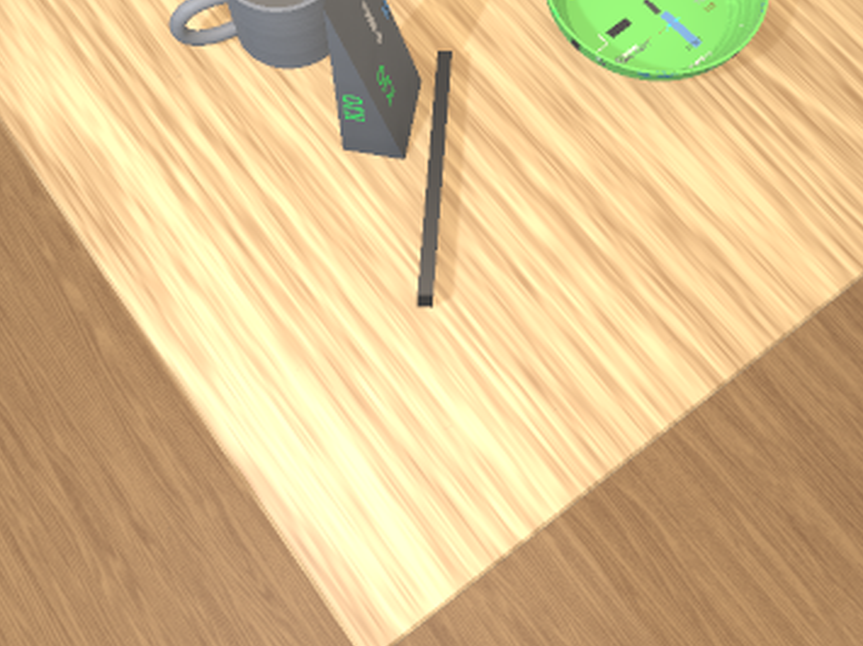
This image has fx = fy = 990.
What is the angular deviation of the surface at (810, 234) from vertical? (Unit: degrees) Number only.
90
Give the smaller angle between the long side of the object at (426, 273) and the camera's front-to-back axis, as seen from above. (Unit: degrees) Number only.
1
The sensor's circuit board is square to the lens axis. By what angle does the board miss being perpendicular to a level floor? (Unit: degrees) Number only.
72
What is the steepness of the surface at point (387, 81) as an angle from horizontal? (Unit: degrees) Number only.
75
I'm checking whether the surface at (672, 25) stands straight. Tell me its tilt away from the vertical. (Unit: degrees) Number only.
90
